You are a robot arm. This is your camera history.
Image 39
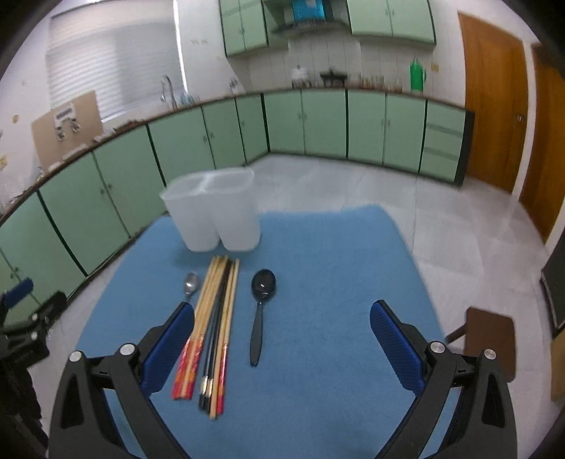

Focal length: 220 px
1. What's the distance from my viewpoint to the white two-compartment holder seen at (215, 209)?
0.307 metres
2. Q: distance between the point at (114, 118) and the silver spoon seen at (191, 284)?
1.966 metres
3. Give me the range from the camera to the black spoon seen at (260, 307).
0.268 metres
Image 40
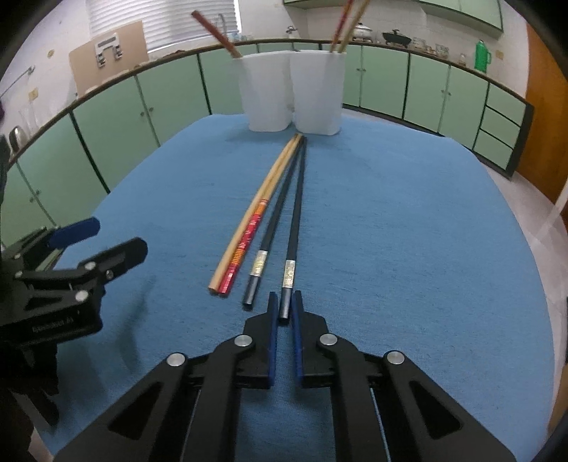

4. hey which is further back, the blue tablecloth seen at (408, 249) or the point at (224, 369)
the blue tablecloth seen at (408, 249)
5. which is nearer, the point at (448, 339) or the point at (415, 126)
the point at (448, 339)
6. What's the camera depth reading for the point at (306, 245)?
0.153 metres
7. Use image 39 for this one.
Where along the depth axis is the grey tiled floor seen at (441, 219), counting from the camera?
1.198 metres
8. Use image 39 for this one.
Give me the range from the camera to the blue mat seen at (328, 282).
0.298 metres
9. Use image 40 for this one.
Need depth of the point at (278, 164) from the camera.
0.216 metres
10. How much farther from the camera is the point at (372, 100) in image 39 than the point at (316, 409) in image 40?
1.432 metres
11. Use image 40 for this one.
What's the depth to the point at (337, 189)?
0.192 metres
